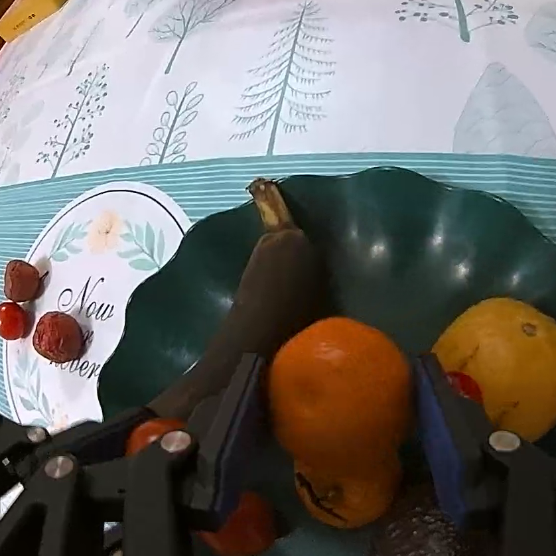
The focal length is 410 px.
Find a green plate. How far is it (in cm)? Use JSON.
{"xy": [411, 249], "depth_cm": 16.5}
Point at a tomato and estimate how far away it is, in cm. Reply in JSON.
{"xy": [245, 533], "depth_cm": 12.6}
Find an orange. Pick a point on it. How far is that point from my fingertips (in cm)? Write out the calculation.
Where the fingertips would meet: pixel (341, 369), depth ~ 12.9 cm
Orange: pixel (338, 377), depth ~ 10.0 cm
Forward = object depth - fingertip depth = 10.0 - 12.9 = -2.9 cm
Right of the fingertips ~ -0.1 cm
Down from the fingertips ~ -0.6 cm
Total distance = sqrt(forward**2 + right**2 + down**2) = sqrt((-2.9)**2 + (-0.1)**2 + (-0.6)**2) = 3.0 cm
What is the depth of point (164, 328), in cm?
17.5
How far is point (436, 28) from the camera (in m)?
0.226
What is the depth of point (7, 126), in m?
0.337
